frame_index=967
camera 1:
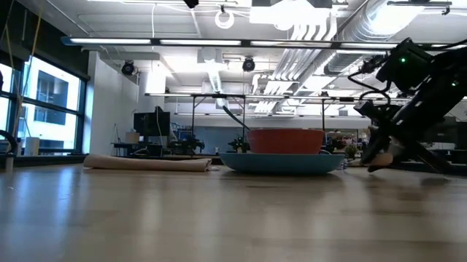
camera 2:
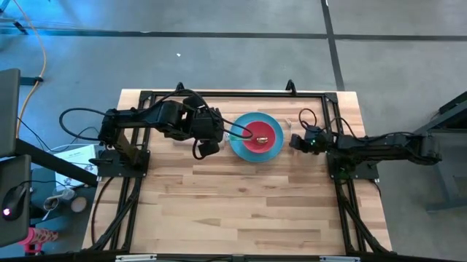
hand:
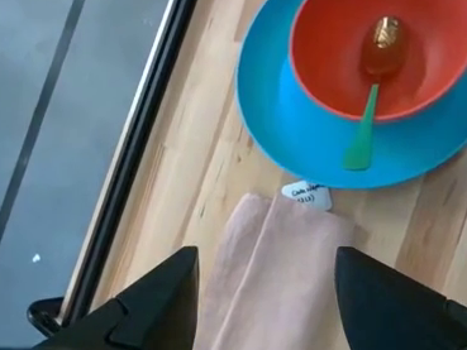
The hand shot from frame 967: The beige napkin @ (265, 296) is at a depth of 413 mm.
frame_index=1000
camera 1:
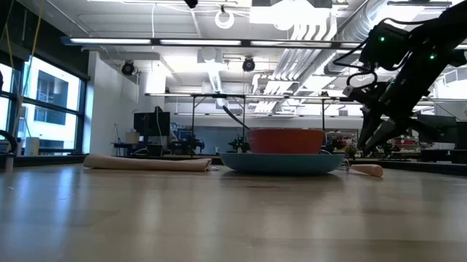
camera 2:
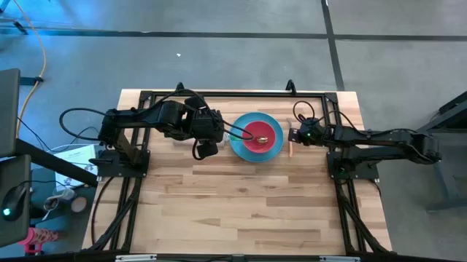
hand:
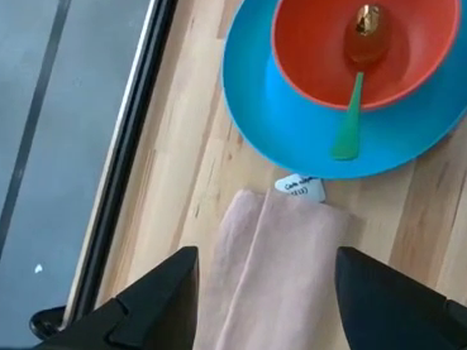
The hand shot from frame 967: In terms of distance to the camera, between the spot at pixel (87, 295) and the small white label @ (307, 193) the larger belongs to the spot at pixel (87, 295).
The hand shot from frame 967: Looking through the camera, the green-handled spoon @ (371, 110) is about 336 mm away.
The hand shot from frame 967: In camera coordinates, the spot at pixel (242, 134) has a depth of 471 mm.
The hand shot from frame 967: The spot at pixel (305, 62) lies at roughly 384 mm from the camera.
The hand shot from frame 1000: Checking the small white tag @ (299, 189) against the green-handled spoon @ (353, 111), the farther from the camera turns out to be the small white tag.
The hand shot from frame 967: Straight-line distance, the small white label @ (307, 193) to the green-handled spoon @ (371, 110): 117 mm.
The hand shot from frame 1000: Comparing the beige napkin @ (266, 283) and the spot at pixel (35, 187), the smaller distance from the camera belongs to the beige napkin @ (266, 283).
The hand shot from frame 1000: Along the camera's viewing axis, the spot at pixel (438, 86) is 369 mm out.
